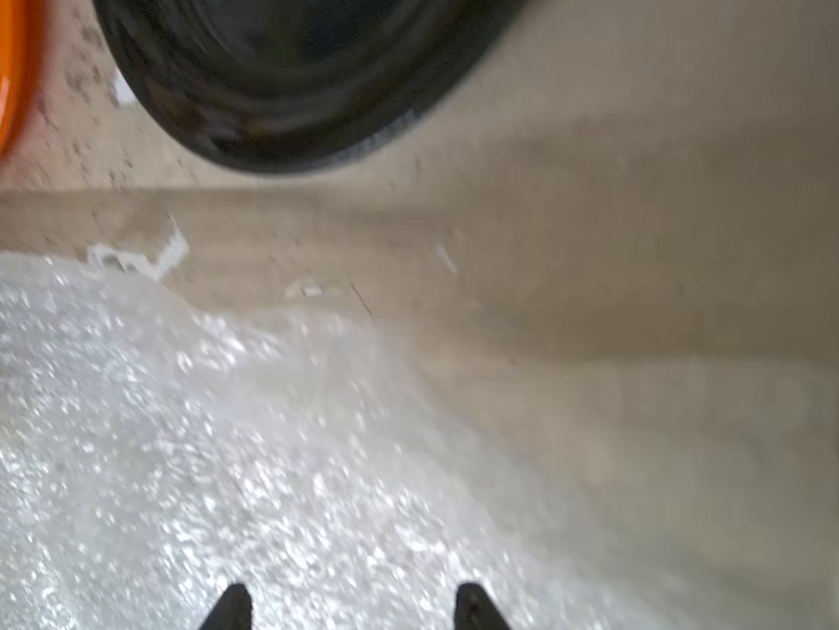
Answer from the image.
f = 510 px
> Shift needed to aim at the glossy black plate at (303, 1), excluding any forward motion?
left 1.3 centimetres, then up 9.9 centimetres
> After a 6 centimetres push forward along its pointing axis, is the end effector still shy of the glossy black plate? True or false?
true
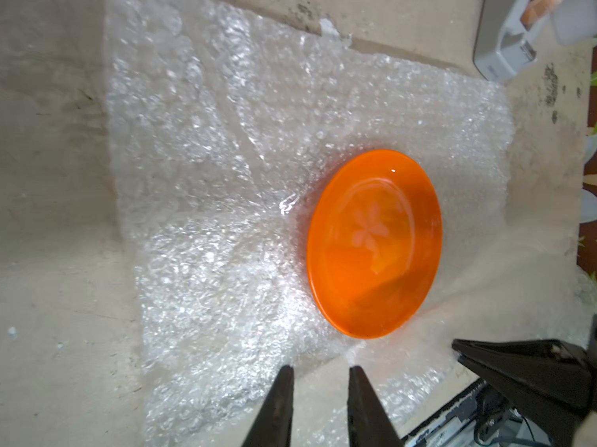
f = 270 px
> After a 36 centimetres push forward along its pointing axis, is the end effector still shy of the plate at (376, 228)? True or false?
false
